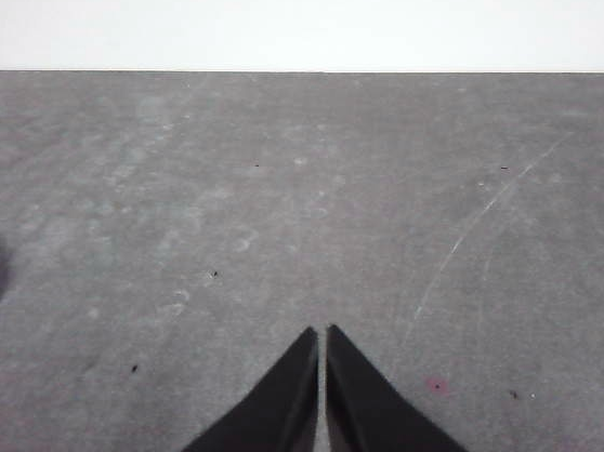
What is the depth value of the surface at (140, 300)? Measured from the camera, the surface at (140, 300) is 31.2 cm away.
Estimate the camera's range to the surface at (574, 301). The camera sees the surface at (574, 301) at a depth of 29.9 cm.
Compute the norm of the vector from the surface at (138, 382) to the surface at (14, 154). The estimated distance from the surface at (14, 154) to the surface at (138, 382) is 34.3 cm.
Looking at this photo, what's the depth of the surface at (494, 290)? Along the camera's viewing axis, the surface at (494, 290) is 30.9 cm out.
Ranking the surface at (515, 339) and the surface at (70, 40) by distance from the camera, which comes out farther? Looking at the surface at (515, 339) and the surface at (70, 40), the one further back is the surface at (70, 40).
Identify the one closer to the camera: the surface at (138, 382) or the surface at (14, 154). Of the surface at (14, 154) and the surface at (138, 382), the one nearer the lens is the surface at (138, 382).
